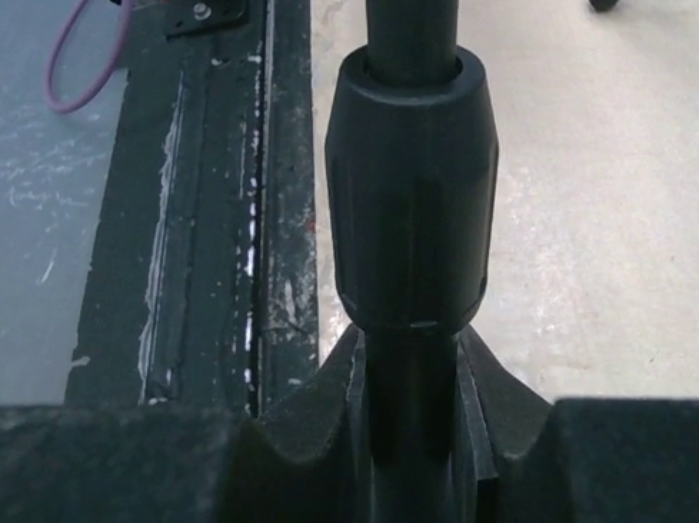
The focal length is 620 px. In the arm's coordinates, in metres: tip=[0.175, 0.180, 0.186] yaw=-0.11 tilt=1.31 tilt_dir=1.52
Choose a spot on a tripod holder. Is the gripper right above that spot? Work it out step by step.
Tripod holder: pixel (409, 437)
Going straight down, the gripper lands at: (412, 340)
Gap right in the picture ≈ 0.005 m
Gap up in the picture ≈ -0.027 m
Picture right, in the arm's axes = (cos(yaw), sin(yaw)) = (cos(-0.11), sin(-0.11)) = (0.994, -0.110)
Picture up, in the arm's axes = (-sin(yaw), cos(yaw)) = (0.110, 0.994)
Move = gap right × picture right + gap up × picture up = 0.005 × (0.994, -0.110) + (-0.027) × (0.110, 0.994) = (0.002, -0.027) m
Target = tip + move = (0.175, 0.180) + (0.002, -0.027) = (0.177, 0.153) m
Distance to move = √(0.002² + (-0.027)²) = 0.027 m
Lined up (within 0.02 m)? 0.027 ≥ 0.02, so no
